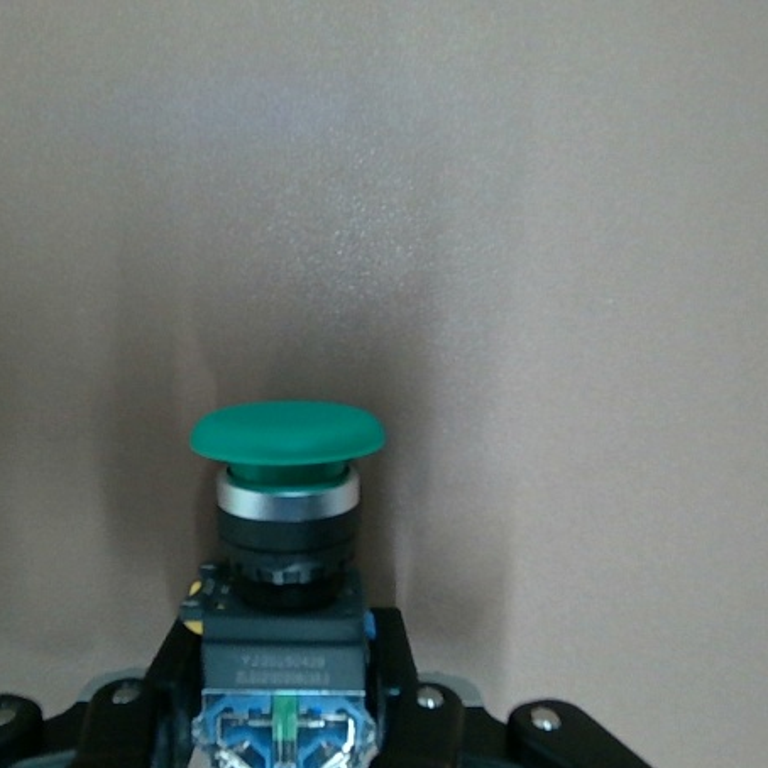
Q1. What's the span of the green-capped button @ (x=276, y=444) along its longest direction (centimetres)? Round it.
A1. approximately 4 centimetres

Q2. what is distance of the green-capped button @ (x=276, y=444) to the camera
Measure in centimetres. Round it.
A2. approximately 12 centimetres

